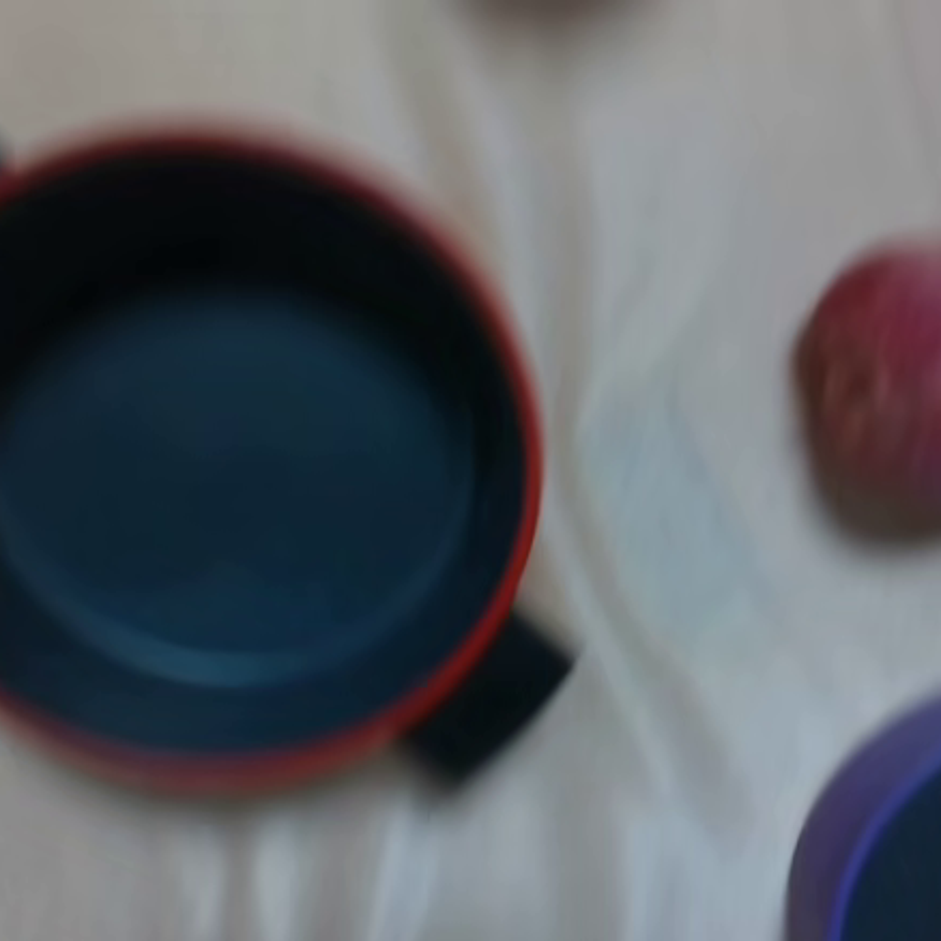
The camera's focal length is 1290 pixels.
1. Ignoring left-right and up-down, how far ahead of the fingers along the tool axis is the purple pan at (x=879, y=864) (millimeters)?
About 196 millimeters
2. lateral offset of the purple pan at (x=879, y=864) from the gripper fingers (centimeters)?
12 centimeters to the right
